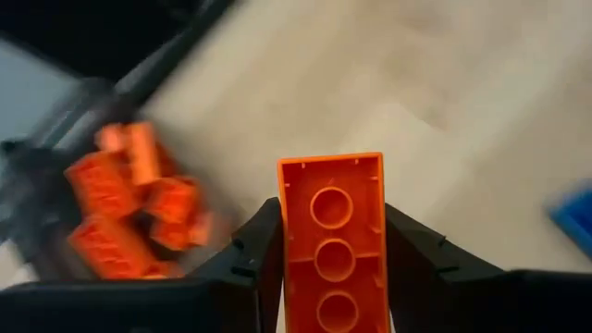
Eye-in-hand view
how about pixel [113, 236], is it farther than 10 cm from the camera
yes
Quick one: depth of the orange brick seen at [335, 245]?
about 8.7 cm
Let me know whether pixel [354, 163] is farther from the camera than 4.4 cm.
yes
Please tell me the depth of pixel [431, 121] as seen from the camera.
about 26.1 cm
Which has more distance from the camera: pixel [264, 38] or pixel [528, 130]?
pixel [264, 38]
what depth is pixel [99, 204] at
about 26.5 cm
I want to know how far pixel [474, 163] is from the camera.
about 24.7 cm
